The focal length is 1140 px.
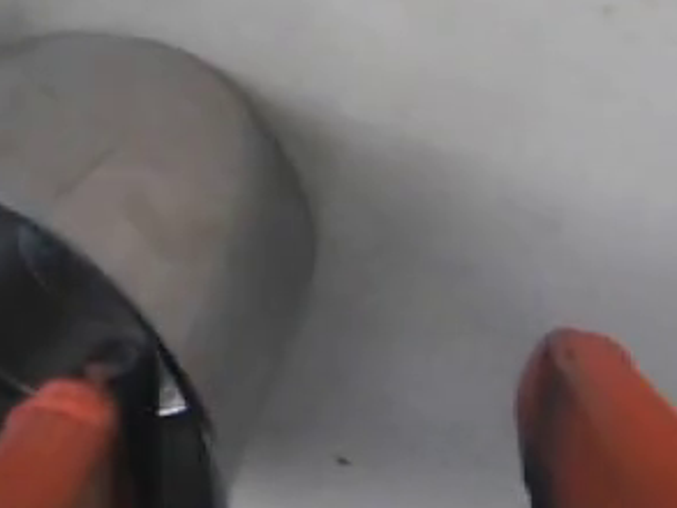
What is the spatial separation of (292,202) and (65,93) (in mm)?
47

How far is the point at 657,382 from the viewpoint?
0.671 ft

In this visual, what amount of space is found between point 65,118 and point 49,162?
0.015 metres

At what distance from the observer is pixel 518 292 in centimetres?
20.3

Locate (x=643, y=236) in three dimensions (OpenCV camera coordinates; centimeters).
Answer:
(5.2, -0.3, 19.5)

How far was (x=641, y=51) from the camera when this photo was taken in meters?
0.183

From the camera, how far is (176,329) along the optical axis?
0.446 feet

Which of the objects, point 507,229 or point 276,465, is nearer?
point 507,229

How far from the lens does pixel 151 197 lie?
5.93 inches

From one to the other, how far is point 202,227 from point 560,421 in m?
0.065

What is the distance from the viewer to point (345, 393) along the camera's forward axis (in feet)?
0.710

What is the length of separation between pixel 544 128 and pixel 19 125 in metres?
0.087

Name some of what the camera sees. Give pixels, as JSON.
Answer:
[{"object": "mug", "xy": [61, 257]}]

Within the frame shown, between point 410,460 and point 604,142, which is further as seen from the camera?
point 410,460

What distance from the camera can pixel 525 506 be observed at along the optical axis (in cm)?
21.9

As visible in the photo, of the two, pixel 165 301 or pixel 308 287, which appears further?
pixel 308 287

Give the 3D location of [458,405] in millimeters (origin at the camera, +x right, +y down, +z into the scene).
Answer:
(22, 27, 213)

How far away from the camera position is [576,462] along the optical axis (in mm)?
104
